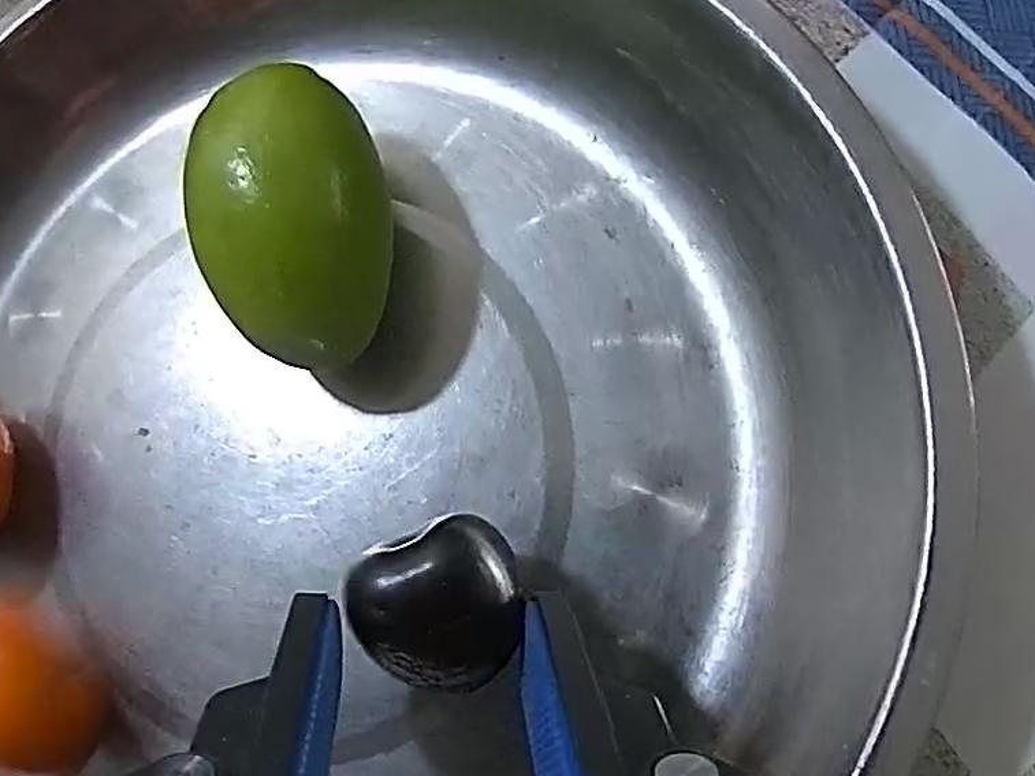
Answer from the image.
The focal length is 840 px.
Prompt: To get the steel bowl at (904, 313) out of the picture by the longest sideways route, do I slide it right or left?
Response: left

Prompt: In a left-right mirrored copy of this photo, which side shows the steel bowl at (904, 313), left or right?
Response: left

